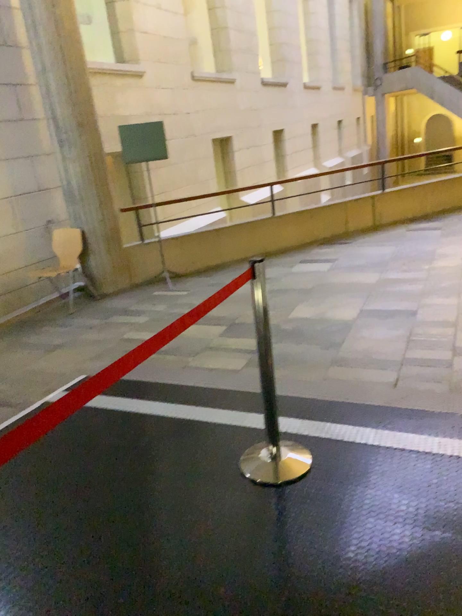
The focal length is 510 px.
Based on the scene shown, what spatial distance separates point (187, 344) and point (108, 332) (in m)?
0.87

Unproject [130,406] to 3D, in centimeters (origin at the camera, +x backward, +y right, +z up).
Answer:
(-323, -63, -66)

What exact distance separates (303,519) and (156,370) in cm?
184

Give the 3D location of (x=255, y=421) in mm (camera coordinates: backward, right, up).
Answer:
(-2941, 144, -688)

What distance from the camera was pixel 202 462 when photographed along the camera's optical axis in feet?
8.36

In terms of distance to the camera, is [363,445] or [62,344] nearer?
[363,445]

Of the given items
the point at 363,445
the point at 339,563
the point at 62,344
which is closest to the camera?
the point at 339,563

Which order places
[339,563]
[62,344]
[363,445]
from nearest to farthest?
[339,563], [363,445], [62,344]

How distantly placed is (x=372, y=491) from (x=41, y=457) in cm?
171

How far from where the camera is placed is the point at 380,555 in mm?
1836

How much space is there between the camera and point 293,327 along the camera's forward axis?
4254 millimetres

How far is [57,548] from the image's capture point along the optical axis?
2043 millimetres

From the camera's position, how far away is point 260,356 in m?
2.29

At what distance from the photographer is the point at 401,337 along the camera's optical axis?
12.5 ft

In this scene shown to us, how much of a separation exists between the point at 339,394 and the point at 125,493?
141cm

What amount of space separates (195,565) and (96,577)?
1.19 ft

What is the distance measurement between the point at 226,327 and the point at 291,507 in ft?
8.07

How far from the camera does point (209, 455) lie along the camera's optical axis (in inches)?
103

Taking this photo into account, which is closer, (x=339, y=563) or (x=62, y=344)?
(x=339, y=563)

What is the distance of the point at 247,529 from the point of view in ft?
6.71

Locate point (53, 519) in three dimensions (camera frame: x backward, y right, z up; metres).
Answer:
(-2.22, -0.77, -0.95)

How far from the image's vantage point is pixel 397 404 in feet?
9.54
